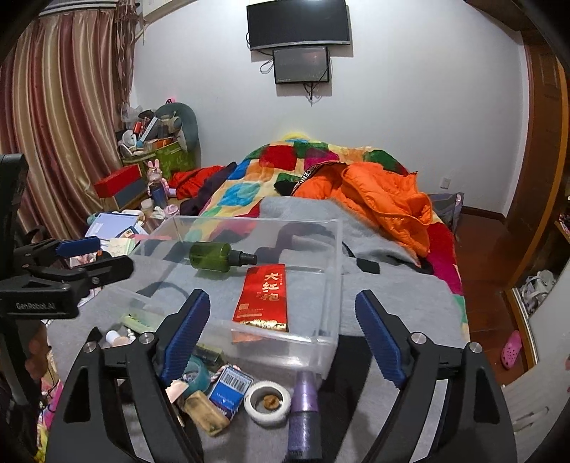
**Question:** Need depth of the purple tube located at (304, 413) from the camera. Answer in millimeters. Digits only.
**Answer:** 131

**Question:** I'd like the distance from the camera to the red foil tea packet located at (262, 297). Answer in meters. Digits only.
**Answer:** 0.25

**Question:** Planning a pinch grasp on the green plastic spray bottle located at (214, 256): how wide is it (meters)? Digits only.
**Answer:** 0.04

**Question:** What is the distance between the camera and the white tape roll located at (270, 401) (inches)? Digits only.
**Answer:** 6

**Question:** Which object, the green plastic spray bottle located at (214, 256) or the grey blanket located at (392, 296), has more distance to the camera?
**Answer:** green plastic spray bottle

